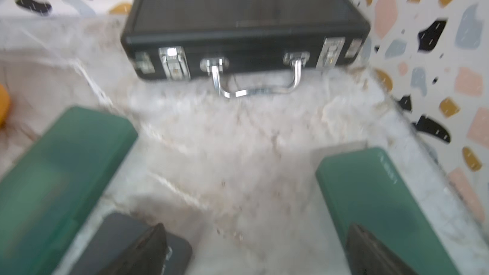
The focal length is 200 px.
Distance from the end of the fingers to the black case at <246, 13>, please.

0.230 m

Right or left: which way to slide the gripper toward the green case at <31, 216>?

left

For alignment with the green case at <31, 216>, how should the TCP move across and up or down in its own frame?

left 0.179 m; down 0.046 m

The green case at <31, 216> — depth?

0.158 m

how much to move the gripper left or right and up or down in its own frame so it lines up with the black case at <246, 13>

left 0.015 m; up 0.087 m

